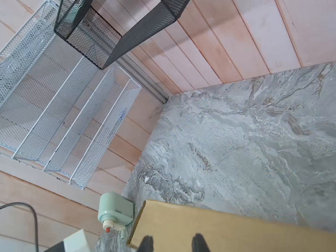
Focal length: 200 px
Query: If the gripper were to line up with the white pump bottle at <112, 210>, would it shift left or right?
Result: left
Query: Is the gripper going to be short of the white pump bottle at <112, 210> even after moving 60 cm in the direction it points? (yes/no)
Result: no
